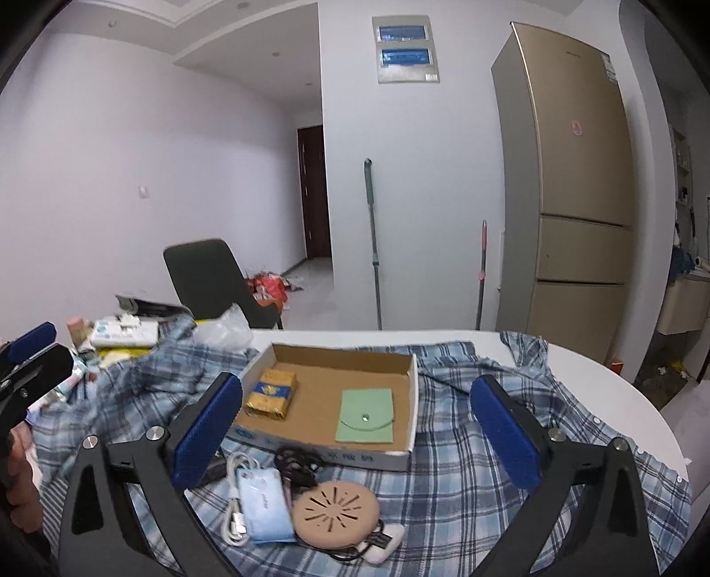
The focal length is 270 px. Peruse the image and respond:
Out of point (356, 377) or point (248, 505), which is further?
point (356, 377)

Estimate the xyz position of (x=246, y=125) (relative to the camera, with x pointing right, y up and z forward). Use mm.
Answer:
(-1207, 1930, 2477)

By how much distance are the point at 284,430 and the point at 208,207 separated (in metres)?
2.38

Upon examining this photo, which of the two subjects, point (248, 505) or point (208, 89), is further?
point (208, 89)

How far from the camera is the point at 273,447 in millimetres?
275

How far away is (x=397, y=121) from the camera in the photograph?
3.913 ft

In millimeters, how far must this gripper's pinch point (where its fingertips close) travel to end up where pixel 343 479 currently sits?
198

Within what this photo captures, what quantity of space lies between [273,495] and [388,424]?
171mm

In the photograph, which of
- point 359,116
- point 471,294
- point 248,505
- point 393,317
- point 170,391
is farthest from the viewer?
point 393,317

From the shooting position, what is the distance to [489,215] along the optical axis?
125.9 cm

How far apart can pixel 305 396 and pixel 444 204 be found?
1.23 m

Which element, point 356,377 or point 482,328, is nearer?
point 356,377

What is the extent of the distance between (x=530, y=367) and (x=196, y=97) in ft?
9.25

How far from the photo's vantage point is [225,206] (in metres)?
2.35

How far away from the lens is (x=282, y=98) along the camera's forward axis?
9.500ft

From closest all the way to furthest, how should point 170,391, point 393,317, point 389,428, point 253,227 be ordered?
1. point 389,428
2. point 170,391
3. point 393,317
4. point 253,227

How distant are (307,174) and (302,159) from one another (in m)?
0.27

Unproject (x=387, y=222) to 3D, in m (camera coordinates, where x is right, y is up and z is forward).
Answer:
(0.179, 0.389, 1.395)

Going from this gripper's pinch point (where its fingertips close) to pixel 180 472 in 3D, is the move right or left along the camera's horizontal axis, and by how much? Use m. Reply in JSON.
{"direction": "left", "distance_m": 0.050}

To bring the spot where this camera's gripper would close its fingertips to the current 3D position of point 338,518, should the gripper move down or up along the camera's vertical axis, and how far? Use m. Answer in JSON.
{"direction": "down", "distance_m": 0.160}

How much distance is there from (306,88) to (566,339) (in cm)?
360.6

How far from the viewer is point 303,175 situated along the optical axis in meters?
3.96

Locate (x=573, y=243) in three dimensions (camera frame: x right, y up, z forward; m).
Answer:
(0.834, 0.201, 0.770)

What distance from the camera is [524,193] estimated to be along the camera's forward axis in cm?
92.2

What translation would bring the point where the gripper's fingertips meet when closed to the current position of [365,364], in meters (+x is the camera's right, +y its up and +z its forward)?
(0.018, -0.070, 0.292)

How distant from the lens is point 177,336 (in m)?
0.49

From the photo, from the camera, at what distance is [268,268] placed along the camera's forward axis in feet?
10.70
